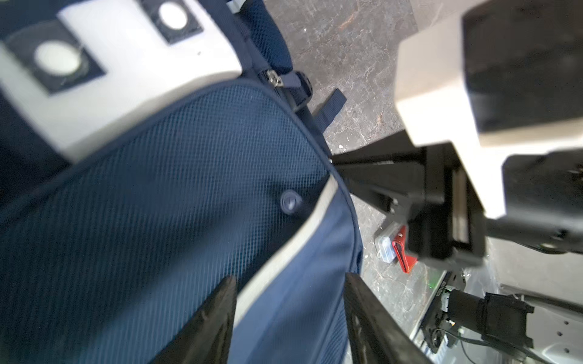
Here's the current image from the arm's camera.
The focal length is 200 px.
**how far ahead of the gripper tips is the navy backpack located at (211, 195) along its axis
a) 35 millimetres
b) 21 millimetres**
a) 35 millimetres

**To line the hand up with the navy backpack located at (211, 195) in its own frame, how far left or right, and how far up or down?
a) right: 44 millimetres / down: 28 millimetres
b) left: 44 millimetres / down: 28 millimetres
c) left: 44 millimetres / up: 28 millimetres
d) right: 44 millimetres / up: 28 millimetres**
c) left: 44 millimetres / up: 28 millimetres

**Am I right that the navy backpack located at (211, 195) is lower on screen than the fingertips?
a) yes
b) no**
b) no

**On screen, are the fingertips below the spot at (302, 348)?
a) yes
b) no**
b) no

